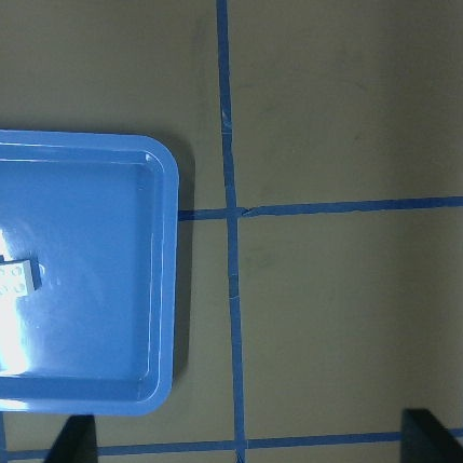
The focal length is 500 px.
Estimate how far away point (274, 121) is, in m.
0.482
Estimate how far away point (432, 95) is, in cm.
48.0
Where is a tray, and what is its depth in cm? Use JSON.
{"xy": [77, 199], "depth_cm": 48.9}
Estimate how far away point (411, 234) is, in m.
0.496
